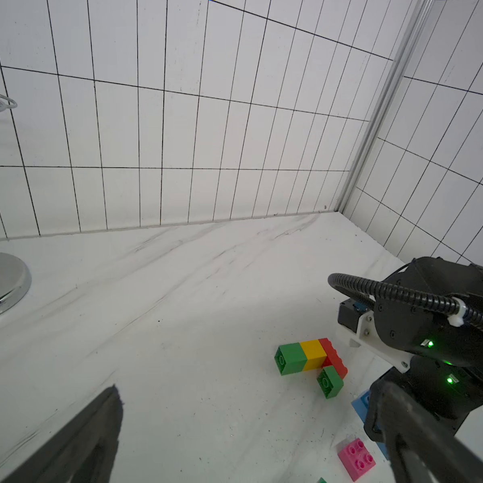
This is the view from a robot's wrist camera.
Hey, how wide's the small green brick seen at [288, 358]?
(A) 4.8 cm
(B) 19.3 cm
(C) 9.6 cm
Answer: A
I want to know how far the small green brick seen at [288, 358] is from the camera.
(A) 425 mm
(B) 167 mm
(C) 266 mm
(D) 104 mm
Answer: A
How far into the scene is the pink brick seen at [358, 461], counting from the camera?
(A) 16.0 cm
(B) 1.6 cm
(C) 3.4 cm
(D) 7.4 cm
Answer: D
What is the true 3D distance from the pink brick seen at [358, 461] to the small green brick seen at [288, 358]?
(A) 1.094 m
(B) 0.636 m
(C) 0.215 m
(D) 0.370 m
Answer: D
